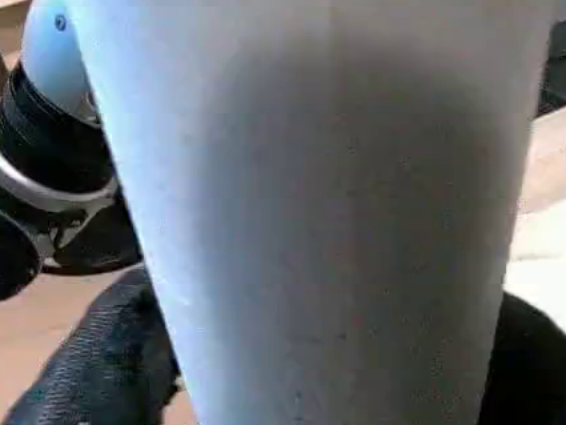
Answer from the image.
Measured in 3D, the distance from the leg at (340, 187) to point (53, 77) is 211 mm.
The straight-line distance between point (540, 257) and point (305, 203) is 337 mm.
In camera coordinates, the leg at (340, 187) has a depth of 46 mm.
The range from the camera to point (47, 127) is 239 mm.
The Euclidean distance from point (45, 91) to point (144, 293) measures 174 mm.
